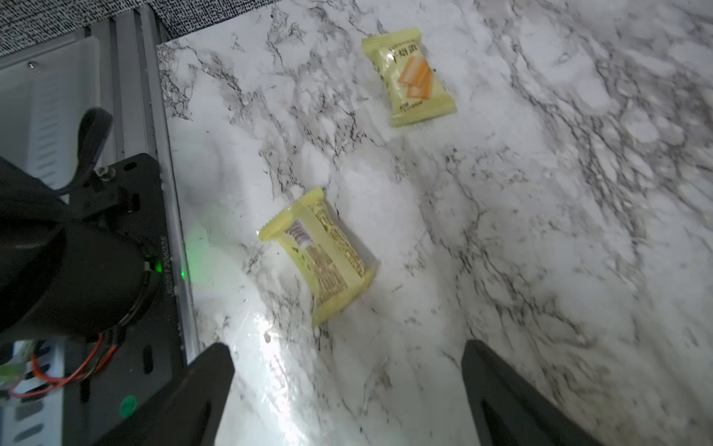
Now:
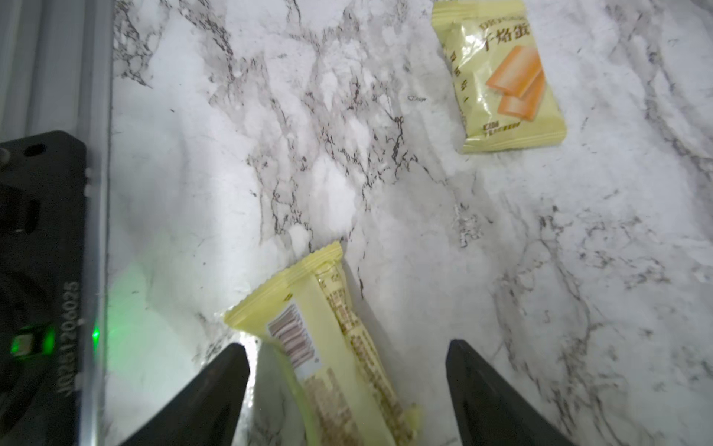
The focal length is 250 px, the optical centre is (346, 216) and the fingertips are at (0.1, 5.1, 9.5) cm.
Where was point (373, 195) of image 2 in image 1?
[340, 160]
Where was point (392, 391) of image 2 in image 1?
[355, 251]
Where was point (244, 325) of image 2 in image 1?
[269, 237]
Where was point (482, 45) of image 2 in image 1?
[392, 60]
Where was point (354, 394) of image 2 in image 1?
[333, 254]
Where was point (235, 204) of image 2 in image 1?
[255, 180]
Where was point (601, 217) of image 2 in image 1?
[484, 150]
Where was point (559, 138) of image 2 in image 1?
[452, 107]
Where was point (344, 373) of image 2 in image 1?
[327, 245]
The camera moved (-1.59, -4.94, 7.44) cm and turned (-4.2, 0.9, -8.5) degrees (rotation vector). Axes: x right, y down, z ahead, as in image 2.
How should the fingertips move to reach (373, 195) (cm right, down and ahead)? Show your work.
In image 1: (340, 160)
Lens distortion: small, but non-square pixels can throw off triangulation
Estimated depth ≈ 13.5 cm
Right of the camera = (x − centre x) × depth ÷ focal length = (373 − 346) × 13.5 ÷ 250 = 1.5 cm
Down from the camera = (y − centre y) × depth ÷ focal length = (195 − 216) × 13.5 ÷ 250 = -1.1 cm
Offset = (right, down, depth) − fingertips = (1.5, -1.1, 13.5) − (0.1, 5.1, 9.5) = (1.4, -6.2, 4.0) cm
Would the fingertips close on that exact spot? no
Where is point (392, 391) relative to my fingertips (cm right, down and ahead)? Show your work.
In image 1: (355, 251)
Lens distortion: small
Without the rotation = (355, 251) rotated by (4.2, -0.9, 8.5) degrees = (347, 233)
Disparity in y = 233 − 391 = -158 px
Pixels from centre = 233 − 216 = 17 px
Depth = (focal length × move down − pixels from centre × move ahead) ÷ disparity = (250 × (-4.94) − 17 × 7.44) ÷ (-158) = (-1235 − 126.48) ÷ (-158) = -1361.48 ÷ (-158) = 8.6 cm
Right of the camera ≈ 1.6 cm
Down from the camera ≈ 5.7 cm
Offset = (right, down, depth) − fingertips = (1.6, 5.7, 8.6) − (0.1, 5.1, 9.5) = (1.5, 0.6, -0.9) cm
Would the fingertips close on that exact spot? yes
